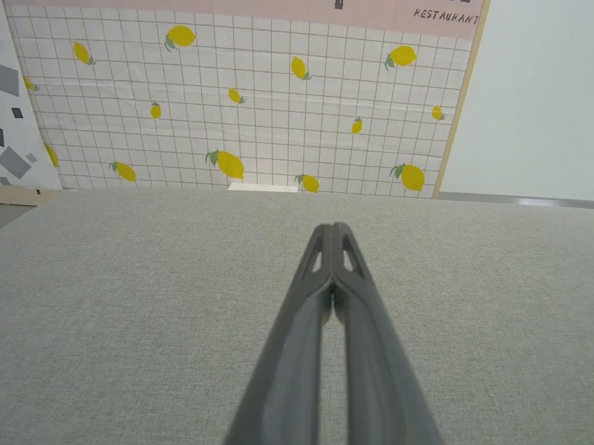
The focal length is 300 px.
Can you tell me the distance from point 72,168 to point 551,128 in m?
1.681

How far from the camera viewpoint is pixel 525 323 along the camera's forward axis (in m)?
0.253

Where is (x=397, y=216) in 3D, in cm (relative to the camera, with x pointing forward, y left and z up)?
(41.3, -14.0, 0.9)

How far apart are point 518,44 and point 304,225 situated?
1.035 m

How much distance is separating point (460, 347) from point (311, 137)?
30.90 inches

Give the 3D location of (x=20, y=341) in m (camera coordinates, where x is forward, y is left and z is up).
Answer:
(0.244, 0.215, -0.093)

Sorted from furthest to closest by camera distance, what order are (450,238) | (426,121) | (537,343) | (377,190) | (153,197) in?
(377,190) → (426,121) → (153,197) → (450,238) → (537,343)

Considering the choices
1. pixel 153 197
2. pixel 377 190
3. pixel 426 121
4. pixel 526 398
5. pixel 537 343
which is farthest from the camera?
pixel 377 190

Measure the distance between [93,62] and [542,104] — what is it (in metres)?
1.435

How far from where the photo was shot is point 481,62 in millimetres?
917

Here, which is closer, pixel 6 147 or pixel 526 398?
pixel 526 398

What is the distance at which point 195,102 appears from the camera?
89.3cm

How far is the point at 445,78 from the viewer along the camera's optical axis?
808 mm

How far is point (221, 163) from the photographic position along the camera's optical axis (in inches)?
38.97

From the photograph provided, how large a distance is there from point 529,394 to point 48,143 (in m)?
1.294

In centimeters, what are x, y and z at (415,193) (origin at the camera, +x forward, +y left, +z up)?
(99.7, -40.2, 9.8)

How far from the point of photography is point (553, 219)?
16.75 inches

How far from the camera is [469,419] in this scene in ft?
0.627

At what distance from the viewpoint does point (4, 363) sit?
8.96 inches

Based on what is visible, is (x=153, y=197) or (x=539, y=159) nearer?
(x=153, y=197)

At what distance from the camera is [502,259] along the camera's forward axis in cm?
32.9

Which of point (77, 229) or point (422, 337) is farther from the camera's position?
point (77, 229)

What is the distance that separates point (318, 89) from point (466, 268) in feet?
2.290
